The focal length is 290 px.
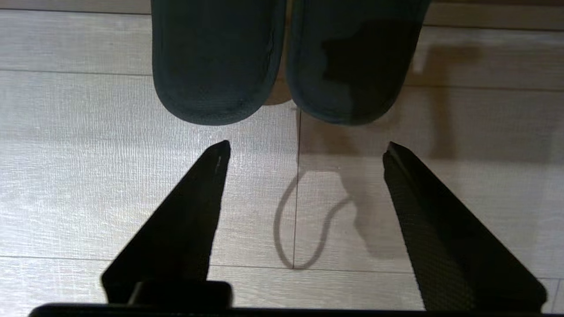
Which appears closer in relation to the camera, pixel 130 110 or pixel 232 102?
pixel 232 102

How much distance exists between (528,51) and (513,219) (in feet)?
0.538

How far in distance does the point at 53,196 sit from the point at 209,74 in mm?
237

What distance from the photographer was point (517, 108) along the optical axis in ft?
0.888

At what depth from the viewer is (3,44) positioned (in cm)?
26.7

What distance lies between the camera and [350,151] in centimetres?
27.9

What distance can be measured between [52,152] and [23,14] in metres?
0.130

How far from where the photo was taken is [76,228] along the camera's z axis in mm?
298

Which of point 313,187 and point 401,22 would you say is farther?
point 313,187

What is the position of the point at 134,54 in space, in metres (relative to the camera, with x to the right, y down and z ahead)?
(-0.140, -0.102, 0.266)

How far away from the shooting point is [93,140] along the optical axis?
28.2 cm

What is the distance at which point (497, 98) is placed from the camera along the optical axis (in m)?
0.269

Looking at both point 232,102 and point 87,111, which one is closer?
point 232,102

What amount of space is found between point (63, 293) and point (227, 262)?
0.187m

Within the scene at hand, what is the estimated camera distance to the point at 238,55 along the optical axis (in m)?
0.183

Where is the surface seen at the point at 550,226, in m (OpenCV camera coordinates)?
(0.274, 0.066, 0.289)

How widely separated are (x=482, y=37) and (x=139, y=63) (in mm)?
320

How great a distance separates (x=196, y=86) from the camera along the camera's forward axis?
0.604 feet

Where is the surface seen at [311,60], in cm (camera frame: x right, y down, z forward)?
(1.9, -6.8, 18.8)

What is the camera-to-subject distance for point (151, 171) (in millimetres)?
286
